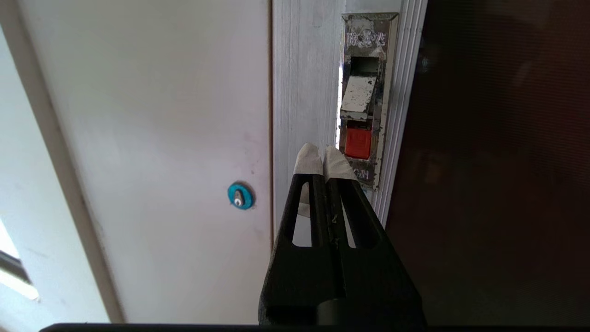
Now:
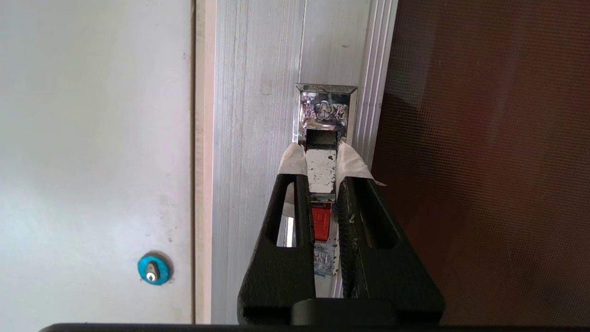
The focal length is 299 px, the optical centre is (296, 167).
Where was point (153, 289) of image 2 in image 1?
[240, 213]
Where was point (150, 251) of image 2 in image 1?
[237, 181]
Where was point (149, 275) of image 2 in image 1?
[236, 200]
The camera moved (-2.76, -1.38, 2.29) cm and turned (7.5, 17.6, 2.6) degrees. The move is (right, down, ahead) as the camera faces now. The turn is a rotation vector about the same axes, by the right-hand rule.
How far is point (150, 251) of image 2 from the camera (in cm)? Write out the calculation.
Match in image 1: (237, 181)
Lens distortion: small
Without the rotation = (237, 181) rotated by (-7.5, -17.6, -2.6) degrees = (132, 230)
Shift in y = 230 - 251 = -21 px
Pixels from centre = 230 - 167 = 63 px
Depth = (focal length * move down - pixels from centre * move ahead) / shift = (299 * (-1.38) - 63 * 2.29) / (-21) = (-412.62 - 144.27) / (-21) = -556.89 / (-21) = 26.5 cm
